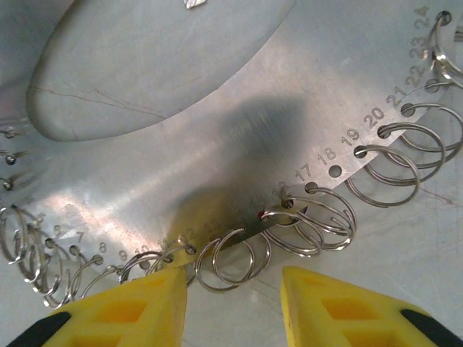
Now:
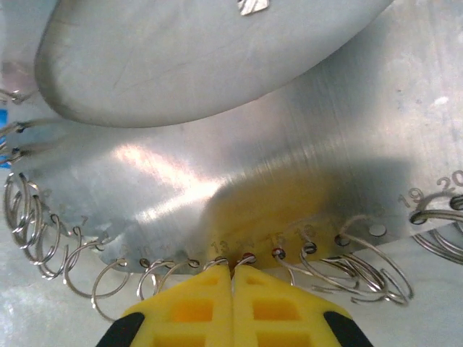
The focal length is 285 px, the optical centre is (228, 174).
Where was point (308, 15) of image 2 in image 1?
[235, 10]
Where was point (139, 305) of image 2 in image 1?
on the gripper
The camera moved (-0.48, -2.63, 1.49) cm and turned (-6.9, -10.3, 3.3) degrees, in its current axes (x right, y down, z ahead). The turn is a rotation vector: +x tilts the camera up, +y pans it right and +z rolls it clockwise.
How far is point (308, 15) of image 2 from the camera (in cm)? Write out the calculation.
Same point in image 1: (235, 10)
Lens distortion: small
Without the rotation = (235, 10) rotated by (6.9, 10.3, -3.3) degrees = (278, -45)
Disparity in y = -45 - 15 = -60 px
Pixels from centre = -45 - 174 = -219 px
Depth = (focal length * move down - pixels from centre * move ahead) / disparity = (285 * (-2.63) - (-219) * 1.49) / (-60) = (-749.55 - (-326.31)) / (-60) = -423.24 / (-60) = 7.1 cm
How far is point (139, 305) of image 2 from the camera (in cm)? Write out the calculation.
Same point in image 1: it moves with the camera, so can't triangulate
Depth by eye ≈ 6.7 cm
